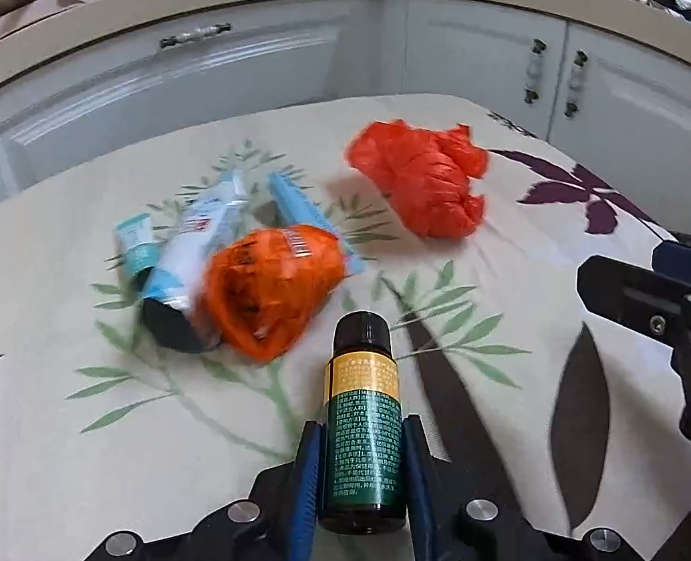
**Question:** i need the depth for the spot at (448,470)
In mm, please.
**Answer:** 85 mm.

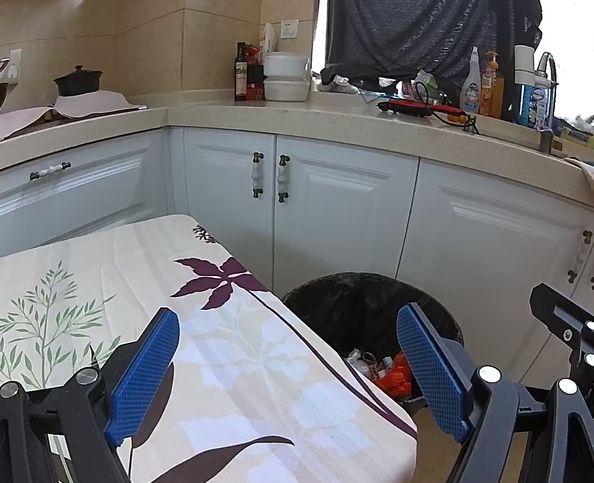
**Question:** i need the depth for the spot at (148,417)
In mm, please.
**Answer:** 196 mm.

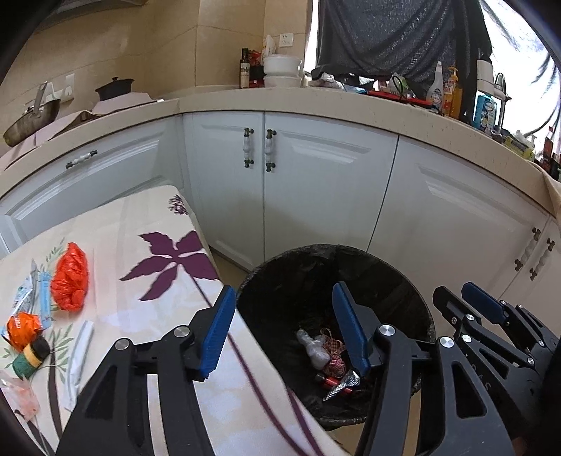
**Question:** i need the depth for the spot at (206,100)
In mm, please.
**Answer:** 549 mm.

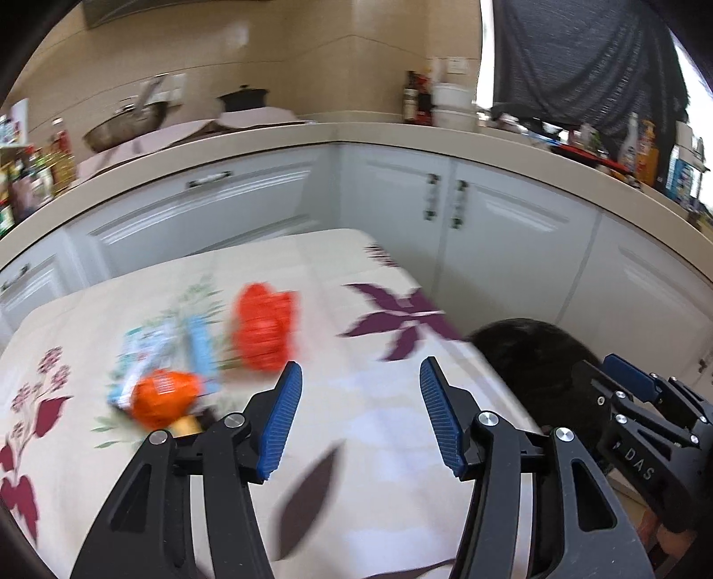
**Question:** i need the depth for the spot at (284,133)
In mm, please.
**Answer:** 610 mm.

